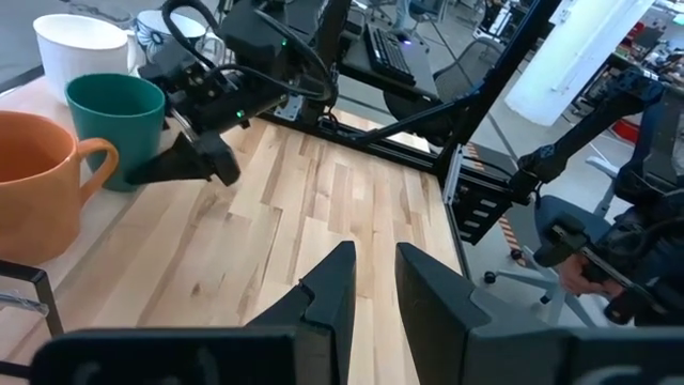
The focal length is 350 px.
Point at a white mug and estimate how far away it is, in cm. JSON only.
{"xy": [79, 48], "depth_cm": 37.5}
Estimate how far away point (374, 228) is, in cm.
67.8
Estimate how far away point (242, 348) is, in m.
0.035
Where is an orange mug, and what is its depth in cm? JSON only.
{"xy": [39, 183], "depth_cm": 23.2}
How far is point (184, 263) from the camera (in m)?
0.488
